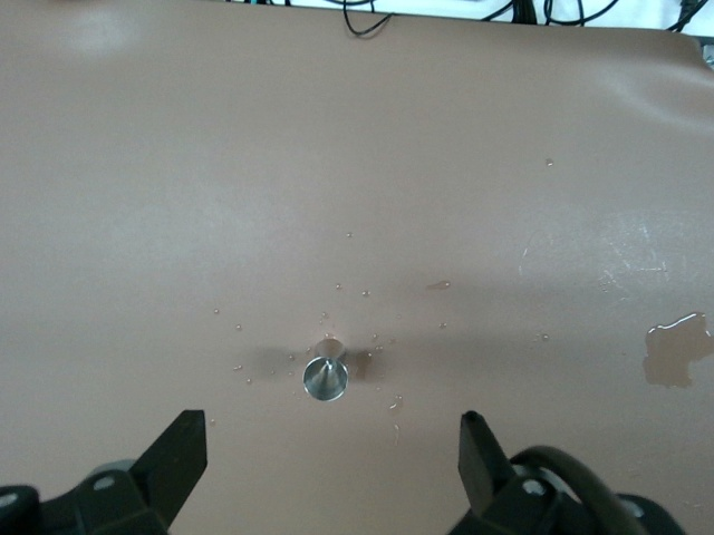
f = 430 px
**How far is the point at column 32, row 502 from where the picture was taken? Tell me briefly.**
Depth: 9.9 centimeters.

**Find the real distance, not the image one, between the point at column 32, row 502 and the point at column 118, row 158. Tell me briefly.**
That's roughly 55.3 centimeters.

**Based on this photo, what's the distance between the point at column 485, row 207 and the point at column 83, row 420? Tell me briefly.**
Approximately 60.5 centimeters.

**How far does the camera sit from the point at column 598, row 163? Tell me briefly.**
Roughly 57.9 centimeters.

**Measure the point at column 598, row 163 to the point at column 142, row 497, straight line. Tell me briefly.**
That's roughly 63.8 centimeters.

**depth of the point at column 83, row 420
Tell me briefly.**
The depth is 56.8 centimeters.

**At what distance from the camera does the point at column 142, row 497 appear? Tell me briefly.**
Roughly 10.3 centimeters from the viewpoint.

